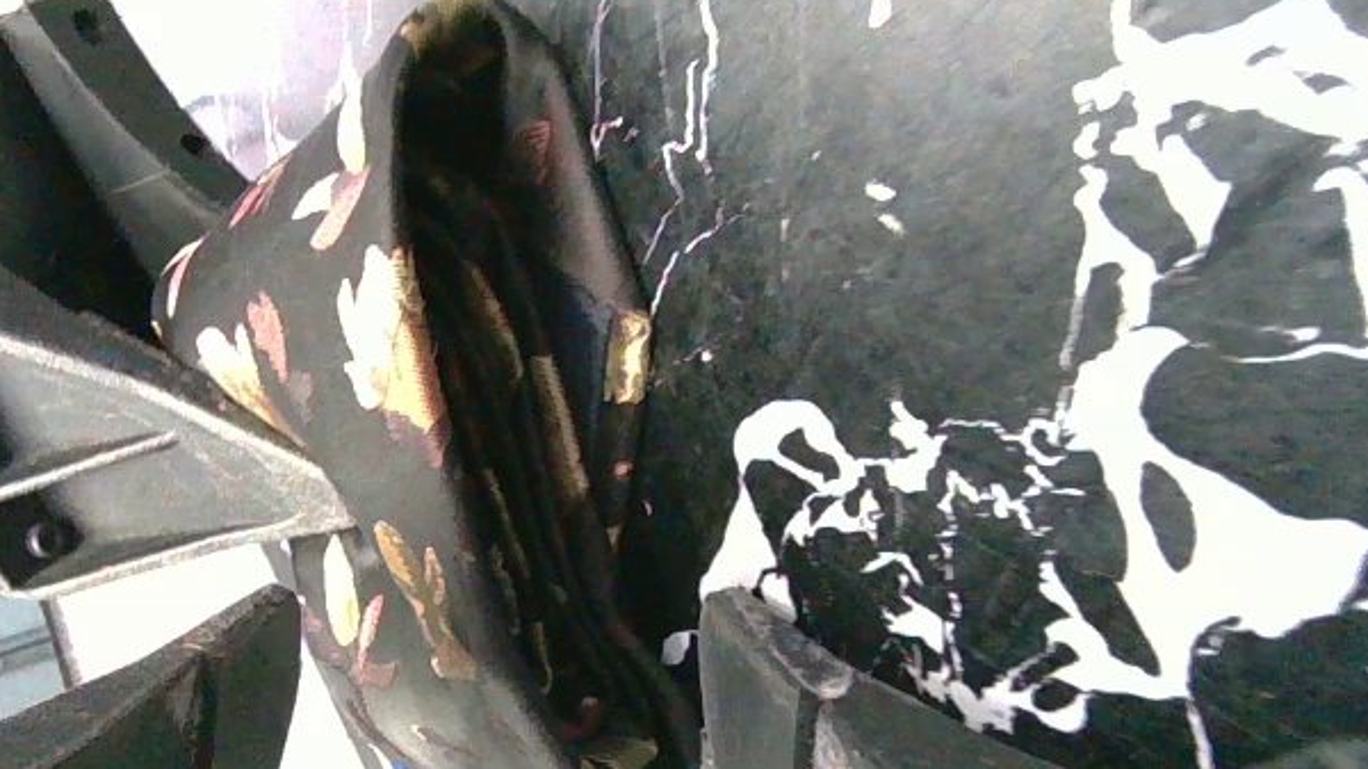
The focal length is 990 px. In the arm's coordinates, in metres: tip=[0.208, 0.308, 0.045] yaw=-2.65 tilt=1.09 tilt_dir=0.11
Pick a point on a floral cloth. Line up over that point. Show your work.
Floral cloth: pixel (406, 302)
Spot straight below the gripper: (494, 606)
Error right in the picture ≈ -0.008 m
Error up in the picture ≈ 0.046 m
Picture right, in the arm's axes = (cos(yaw), sin(yaw)) = (cos(-2.65), sin(-2.65)) = (-0.882, -0.472)
Picture up, in the arm's axes = (-sin(yaw), cos(yaw)) = (0.472, -0.882)
Move = error right × picture right + error up × picture up = -0.008 × (-0.882, -0.472) + 0.046 × (0.472, -0.882) = (0.029, -0.037) m
New position = tip + move = (0.208, 0.308) + (0.029, -0.037) = (0.237, 0.271) m
Distance to move = √(0.029² + (-0.037)²) = 0.047 m
Already lined up (within 0.02 m)? 0.047 ≥ 0.02, so no
